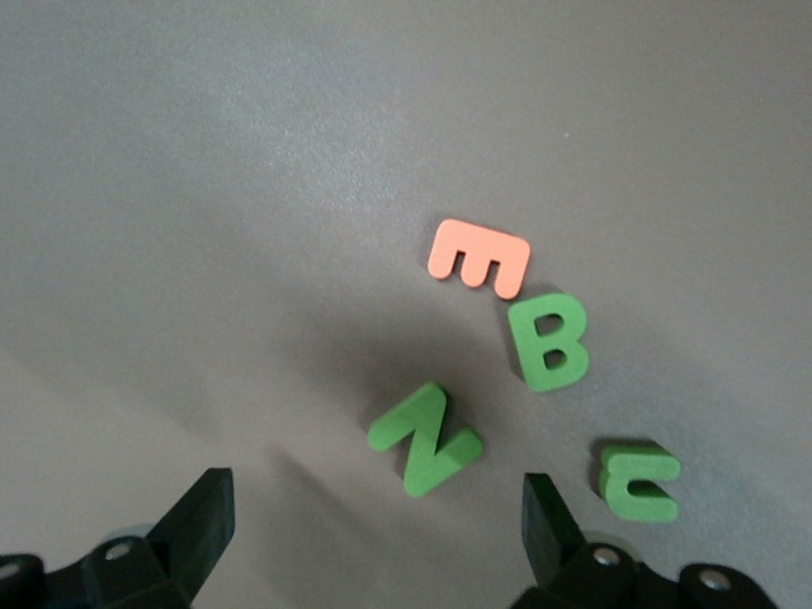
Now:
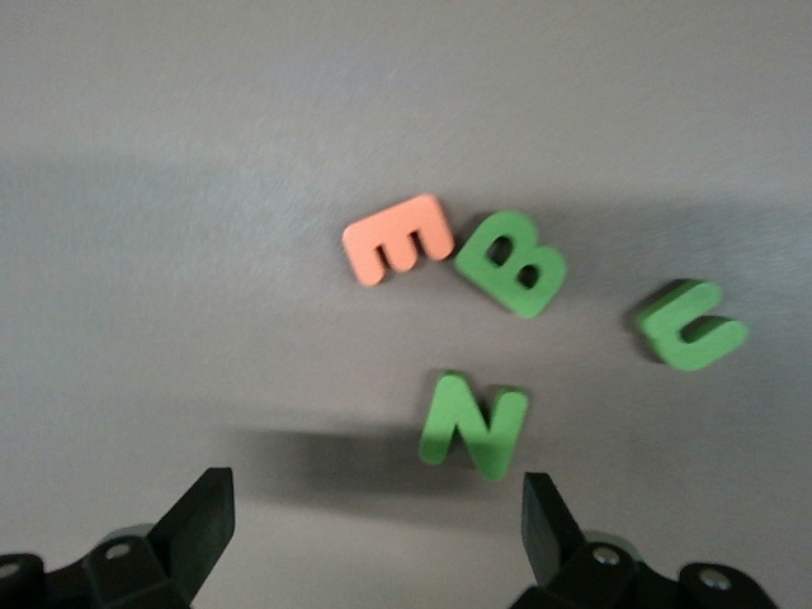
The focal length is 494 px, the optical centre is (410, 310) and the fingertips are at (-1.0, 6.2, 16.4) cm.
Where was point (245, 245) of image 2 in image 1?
[355, 171]
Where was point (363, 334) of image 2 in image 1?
[394, 308]
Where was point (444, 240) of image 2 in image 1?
[512, 285]
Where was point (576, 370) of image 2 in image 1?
[532, 455]
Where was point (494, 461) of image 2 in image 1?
[420, 479]
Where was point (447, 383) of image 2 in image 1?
[431, 394]
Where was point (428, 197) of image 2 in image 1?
[525, 244]
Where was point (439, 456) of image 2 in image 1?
[383, 445]
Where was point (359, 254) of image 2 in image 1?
[441, 246]
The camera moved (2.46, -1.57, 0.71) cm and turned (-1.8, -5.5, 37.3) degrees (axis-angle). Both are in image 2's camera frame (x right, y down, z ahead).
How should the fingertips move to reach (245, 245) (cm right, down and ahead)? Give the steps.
In image 1: (355, 171)
Lens distortion: small
Corrected for the turn = (355, 171) rotated by (1.8, 5.5, -37.3) degrees = (322, 204)
Parallax in x = 322 - 245 = 77 px
Pixels from centre = 322 - 410 = -88 px
Depth = (focal length · move right - pixels from centre · move ahead) / parallax = (494 · 2.46 - (-88) · 0.71) / 77 = (1215.24 - (-62.48)) / 77 = 1277.72 / 77 = 16.6 cm
Right of the camera = (x - centre x) · depth / focal length = (245 - 410) · 16.6 / 494 = -5.5 cm
Down from the camera = (y - centre y) · depth / focal length = (245 - 310) · 16.6 / 494 = -2.2 cm
Offset = (right, down, depth) - fingertips = (-5.5, -2.2, 16.6) - (-1.0, 6.2, 16.4) = (-4.5, -8.4, 0.2) cm
Between the fingers? no
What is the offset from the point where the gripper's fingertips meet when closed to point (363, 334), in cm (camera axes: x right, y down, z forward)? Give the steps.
In image 1: (394, 308)
Lens distortion: small
Corrected for the turn = (394, 308) rotated by (1.8, 5.5, -37.3) degrees = (435, 289)
Parallax in x = 435 - 363 = 72 px
Pixels from centre = 435 - 410 = 25 px
Depth = (focal length · move right - pixels from centre · move ahead) / parallax = (494 · 2.46 - 25 · 0.71) / 72 = (1215.24 - 17.75) / 72 = 1197.49 / 72 = 16.6 cm
Right of the camera = (x - centre x) · depth / focal length = (363 - 410) · 16.6 / 494 = -1.6 cm
Down from the camera = (y - centre y) · depth / focal length = (334 - 310) · 16.6 / 494 = 0.8 cm
Offset = (right, down, depth) - fingertips = (-1.6, 0.8, 16.6) - (-1.0, 6.2, 16.4) = (-0.6, -5.4, 0.2) cm
Between the fingers? no
